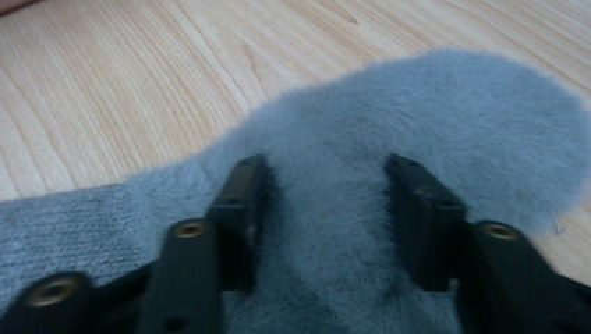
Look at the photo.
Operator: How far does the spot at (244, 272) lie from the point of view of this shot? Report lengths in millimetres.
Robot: 73 millimetres.
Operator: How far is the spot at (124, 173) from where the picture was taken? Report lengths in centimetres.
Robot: 12.2 centimetres.
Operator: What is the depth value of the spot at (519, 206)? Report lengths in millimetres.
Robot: 101 millimetres.
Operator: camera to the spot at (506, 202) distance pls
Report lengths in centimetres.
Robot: 10.2 centimetres.
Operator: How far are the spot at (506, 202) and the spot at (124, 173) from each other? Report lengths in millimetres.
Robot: 142 millimetres.
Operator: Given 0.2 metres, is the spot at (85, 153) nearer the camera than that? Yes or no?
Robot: Yes.
